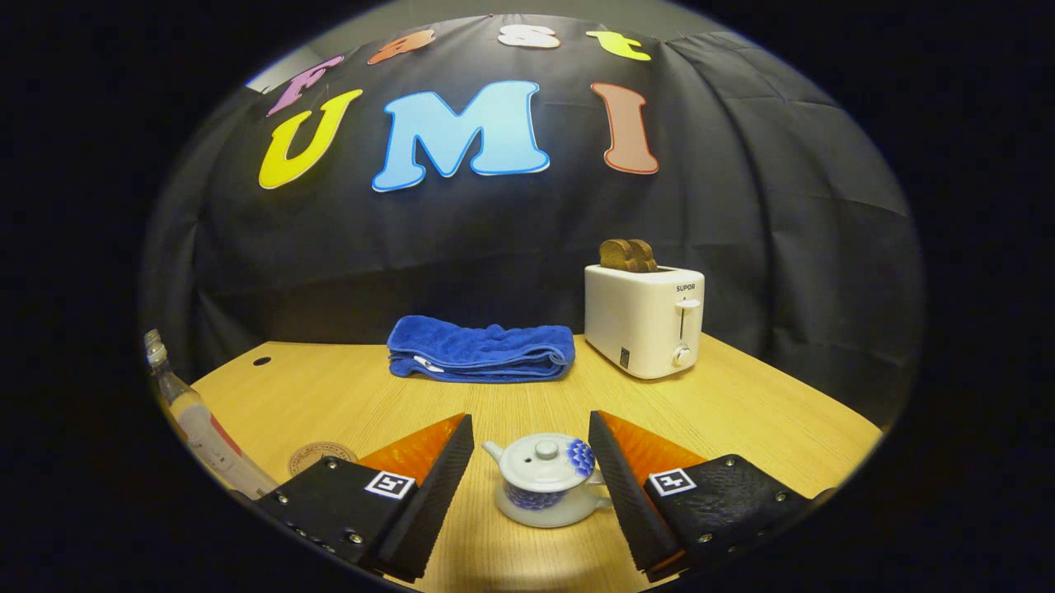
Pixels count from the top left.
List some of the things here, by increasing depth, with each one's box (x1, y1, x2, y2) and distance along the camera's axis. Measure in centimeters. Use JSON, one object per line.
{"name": "blue and white teapot", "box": [482, 433, 612, 528], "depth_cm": 10.8}
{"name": "white toaster", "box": [584, 264, 705, 379], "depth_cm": 31.5}
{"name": "bread slice", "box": [628, 239, 658, 273], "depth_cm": 38.4}
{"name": "bread slice", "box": [599, 239, 644, 273], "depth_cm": 40.5}
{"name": "colorful letter cutout", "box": [372, 81, 549, 192], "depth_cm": 41.3}
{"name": "blue towel", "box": [387, 315, 574, 383], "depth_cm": 42.9}
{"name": "colorful letter cutout", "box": [591, 83, 659, 175], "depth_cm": 48.5}

